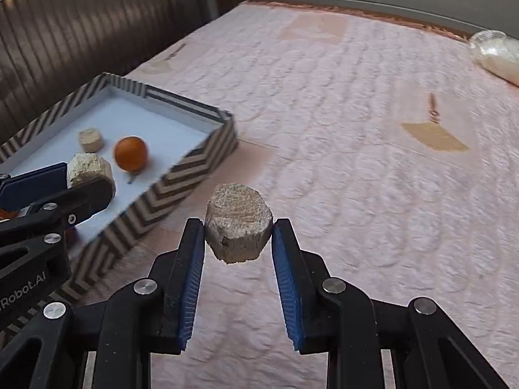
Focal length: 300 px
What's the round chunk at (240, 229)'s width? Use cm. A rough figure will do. Close to 3 centimetres.
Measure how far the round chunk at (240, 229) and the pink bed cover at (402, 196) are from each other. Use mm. Straight line: 166 millimetres.
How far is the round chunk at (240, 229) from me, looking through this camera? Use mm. 111 millimetres.
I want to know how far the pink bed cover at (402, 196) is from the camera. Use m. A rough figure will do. Estimated at 0.21 metres.
